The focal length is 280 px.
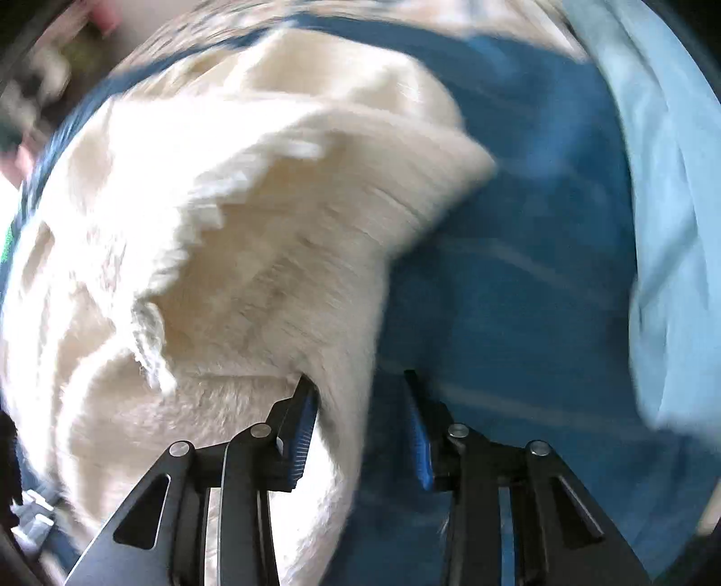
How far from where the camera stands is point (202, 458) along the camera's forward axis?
0.207ft

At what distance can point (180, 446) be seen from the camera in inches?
2.48

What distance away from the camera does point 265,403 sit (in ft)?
0.330
